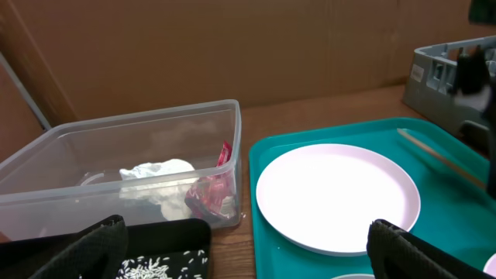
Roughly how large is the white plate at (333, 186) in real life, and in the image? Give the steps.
True span ≈ 18.0 cm
Edges: (256, 199), (419, 199)
Span in the image = 419 - 256 = 163 px
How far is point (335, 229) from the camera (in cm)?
27.3
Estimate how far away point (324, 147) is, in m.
0.380
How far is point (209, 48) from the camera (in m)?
0.553
